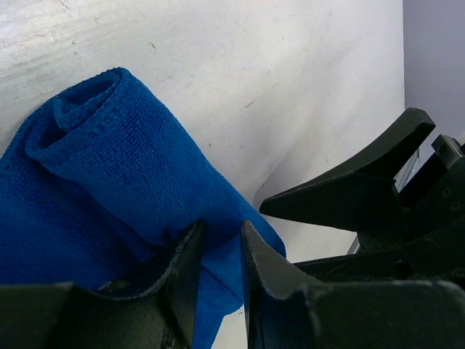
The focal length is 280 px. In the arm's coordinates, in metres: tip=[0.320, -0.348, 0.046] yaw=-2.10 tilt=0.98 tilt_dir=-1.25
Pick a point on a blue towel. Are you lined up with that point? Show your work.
Blue towel: at (105, 177)
Going straight down, the gripper lands at: (221, 223)
Error right in the picture ≈ -0.059 m
Error up in the picture ≈ 0.032 m
Picture right, in the arm's axes = (cos(yaw), sin(yaw)) = (cos(-2.10), sin(-2.10)) = (-0.505, -0.863)
Picture up, in the arm's axes = (-sin(yaw), cos(yaw)) = (0.863, -0.505)
Move = error right × picture right + error up × picture up = -0.059 × (-0.505, -0.863) + 0.032 × (0.863, -0.505) = (0.057, 0.035) m
New position = tip + move = (0.320, -0.348) + (0.057, 0.035) = (0.377, -0.313) m
Length of the move = √(0.057² + 0.035²) = 0.067 m
Lined up (within 0.02 m)? 0.067 ≥ 0.02, so no
